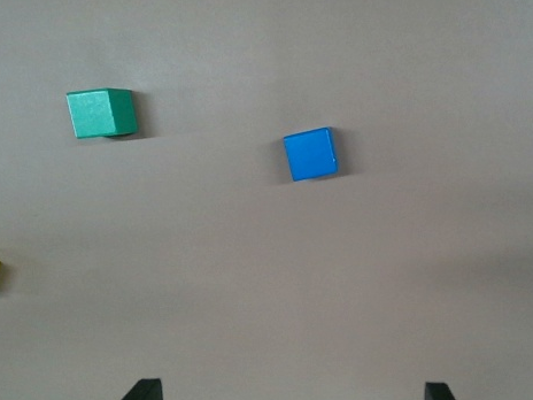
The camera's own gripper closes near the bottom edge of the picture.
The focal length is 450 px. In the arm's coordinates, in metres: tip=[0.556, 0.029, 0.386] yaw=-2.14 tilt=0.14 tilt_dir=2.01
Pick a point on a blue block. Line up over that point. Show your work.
Blue block: pixel (310, 148)
Going straight down, the gripper lands at: (339, 205)
Offset right in the image ≈ -0.028 m
Offset up in the image ≈ 0.070 m
Image right, in the arm's axes = (cos(yaw), sin(yaw)) = (cos(-2.14), sin(-2.14)) = (-0.539, -0.842)
Image up, in the arm's axes = (-sin(yaw), cos(yaw)) = (0.842, -0.539)
Move = offset right · image right + offset up · image up = -0.028 · (-0.539, -0.842) + 0.070 · (0.842, -0.539) = (0.074, -0.014) m
New position = tip + move = (0.556, 0.029) + (0.074, -0.014) = (0.630, 0.015) m
Distance to move = √(0.074² + (-0.014)²) = 0.075 m
Lined up before the move (within 0.02 m)? 0.075 ≥ 0.02, so no
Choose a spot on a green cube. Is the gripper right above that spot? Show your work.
Green cube: pixel (101, 113)
Going straight down, the gripper lands at: (339, 205)
Offset right in the image ≈ -0.256 m
Offset up in the image ≈ 0.112 m
Image right, in the arm's axes = (cos(yaw), sin(yaw)) = (cos(-2.14), sin(-2.14)) = (-0.539, -0.842)
Image up, in the arm's axes = (-sin(yaw), cos(yaw)) = (0.842, -0.539)
Move = offset right · image right + offset up · image up = -0.256 · (-0.539, -0.842) + 0.112 · (0.842, -0.539) = (0.232, 0.155) m
New position = tip + move = (0.556, 0.029) + (0.232, 0.155) = (0.788, 0.184) m
Distance to move = √(0.232² + 0.155²) = 0.279 m
Lined up (within 0.02 m)? 0.279 ≥ 0.02, so no
